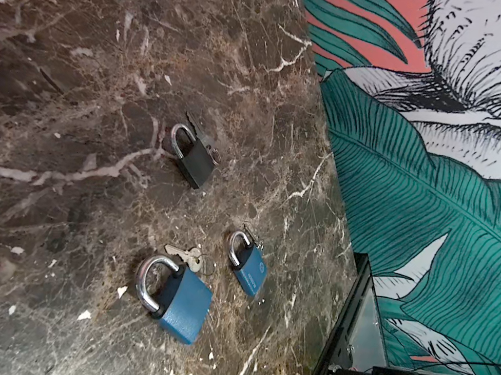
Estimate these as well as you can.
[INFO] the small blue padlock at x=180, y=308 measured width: 4.2 cm
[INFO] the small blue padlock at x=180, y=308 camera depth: 26.1 cm
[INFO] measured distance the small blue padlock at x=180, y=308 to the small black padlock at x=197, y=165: 11.1 cm
